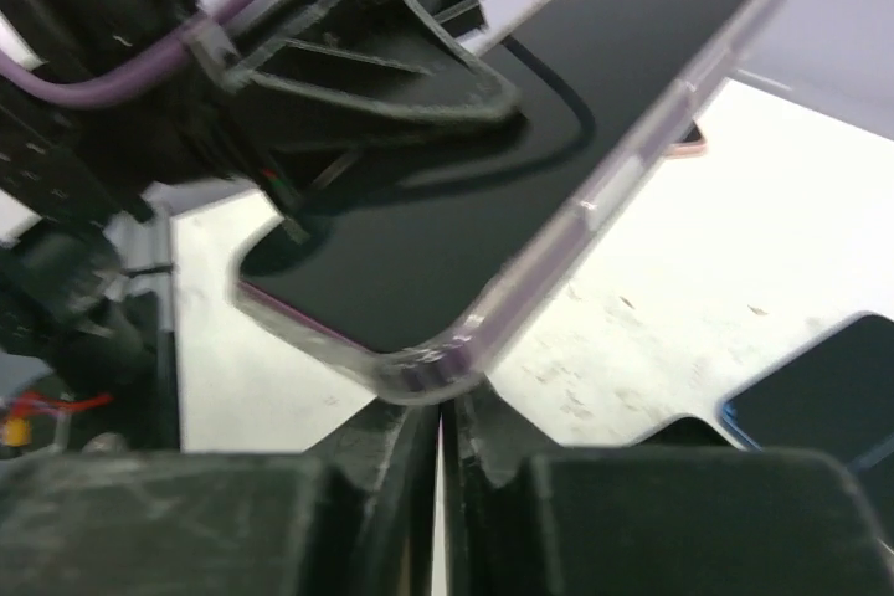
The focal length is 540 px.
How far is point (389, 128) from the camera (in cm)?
13.0
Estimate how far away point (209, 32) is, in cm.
14.9
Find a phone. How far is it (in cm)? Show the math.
Position in the image: (832, 404)
Opposite edges: (815, 345), (883, 447)
Size in pixels = √((883 - 815)² + (447 - 345)²) = 123 px
Physical size ≈ 7.4 cm
Distance from the camera = focal length · physical size / size in pixels = 540 · 7.4 / 123 = 32.5 cm
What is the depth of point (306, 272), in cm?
10.7
